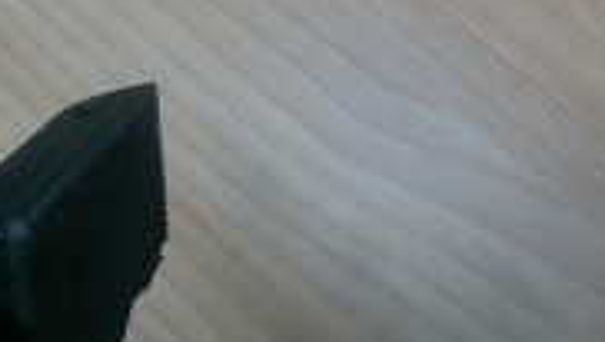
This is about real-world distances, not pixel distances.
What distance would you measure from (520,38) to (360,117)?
0.134 ft

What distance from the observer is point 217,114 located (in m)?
0.155

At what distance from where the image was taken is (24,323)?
0.227 ft

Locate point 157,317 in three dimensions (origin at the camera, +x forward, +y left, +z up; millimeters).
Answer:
(136, 25, -26)

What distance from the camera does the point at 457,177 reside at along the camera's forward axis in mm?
141

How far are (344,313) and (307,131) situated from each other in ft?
0.127

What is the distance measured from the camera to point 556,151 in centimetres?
14.1

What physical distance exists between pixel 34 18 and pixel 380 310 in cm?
10.7

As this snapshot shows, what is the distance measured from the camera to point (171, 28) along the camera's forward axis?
16.8 centimetres

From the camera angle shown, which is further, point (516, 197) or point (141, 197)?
point (516, 197)

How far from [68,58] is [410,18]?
78 mm

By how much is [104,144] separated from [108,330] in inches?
0.82

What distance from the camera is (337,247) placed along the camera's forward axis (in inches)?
5.40

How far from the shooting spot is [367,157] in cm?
14.6

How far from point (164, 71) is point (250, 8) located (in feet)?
0.082

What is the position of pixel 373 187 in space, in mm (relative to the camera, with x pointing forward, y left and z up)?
(142, -14, -3)

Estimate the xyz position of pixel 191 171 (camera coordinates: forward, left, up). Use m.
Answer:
(0.149, 0.022, 0.000)

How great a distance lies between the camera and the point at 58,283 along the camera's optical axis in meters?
0.073

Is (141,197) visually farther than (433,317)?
No

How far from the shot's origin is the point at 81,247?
0.255 feet
